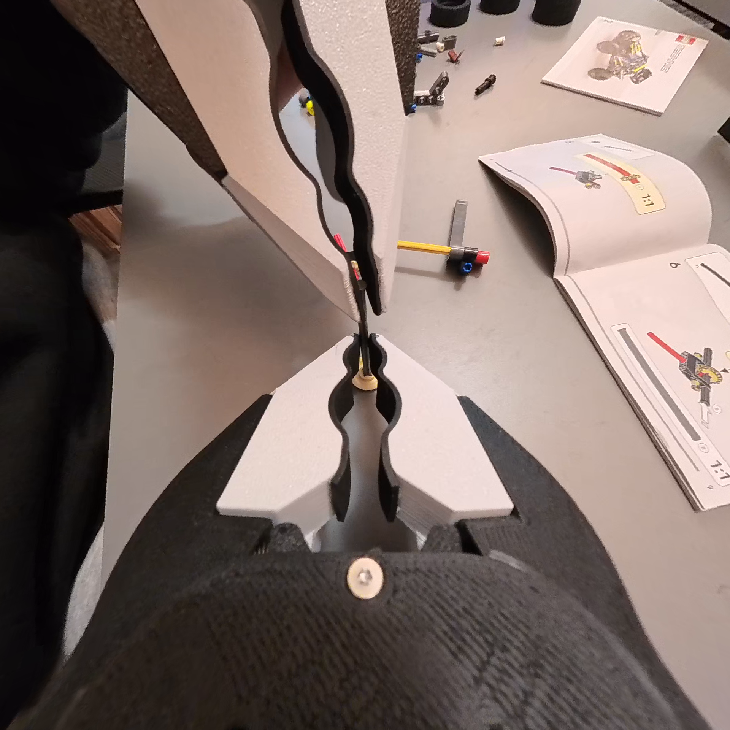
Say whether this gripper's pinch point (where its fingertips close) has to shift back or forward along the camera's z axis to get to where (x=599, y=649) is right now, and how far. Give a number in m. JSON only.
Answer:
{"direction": "back", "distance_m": 0.110}

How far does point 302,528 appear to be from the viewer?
70 millimetres

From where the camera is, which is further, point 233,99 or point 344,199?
point 344,199

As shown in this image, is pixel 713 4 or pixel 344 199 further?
pixel 713 4

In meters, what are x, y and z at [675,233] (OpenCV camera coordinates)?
(0.194, -0.082, 0.192)

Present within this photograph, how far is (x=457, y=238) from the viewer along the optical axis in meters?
0.20

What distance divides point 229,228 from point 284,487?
8.65 inches

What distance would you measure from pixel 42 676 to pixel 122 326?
7.40 inches

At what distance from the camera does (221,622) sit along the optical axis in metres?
0.04

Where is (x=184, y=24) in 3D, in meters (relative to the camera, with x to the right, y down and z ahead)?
(-0.043, -0.081, 0.073)

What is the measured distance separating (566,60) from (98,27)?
1.316ft

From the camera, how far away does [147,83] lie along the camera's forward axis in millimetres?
75

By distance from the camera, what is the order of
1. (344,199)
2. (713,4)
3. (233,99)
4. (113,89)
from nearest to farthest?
(233,99), (344,199), (113,89), (713,4)

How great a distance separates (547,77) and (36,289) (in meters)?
0.44

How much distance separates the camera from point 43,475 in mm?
162

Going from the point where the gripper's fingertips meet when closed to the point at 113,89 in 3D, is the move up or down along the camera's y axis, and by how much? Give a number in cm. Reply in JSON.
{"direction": "up", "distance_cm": 14.5}

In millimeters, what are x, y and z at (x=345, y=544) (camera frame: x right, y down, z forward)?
(-9, 82, 139)

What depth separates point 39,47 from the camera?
153mm

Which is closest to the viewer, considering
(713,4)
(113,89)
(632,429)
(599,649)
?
(599,649)

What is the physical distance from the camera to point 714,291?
0.590 ft

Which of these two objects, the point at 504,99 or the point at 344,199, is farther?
the point at 504,99

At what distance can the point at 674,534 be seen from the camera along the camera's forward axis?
0.13m

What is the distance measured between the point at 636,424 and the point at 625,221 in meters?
0.12

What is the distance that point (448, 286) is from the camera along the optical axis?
19.6 centimetres

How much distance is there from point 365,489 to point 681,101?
410 millimetres

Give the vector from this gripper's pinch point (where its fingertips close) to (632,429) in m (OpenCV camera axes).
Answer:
(0.135, 0.047, 0.002)

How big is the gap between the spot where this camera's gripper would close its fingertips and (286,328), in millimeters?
61
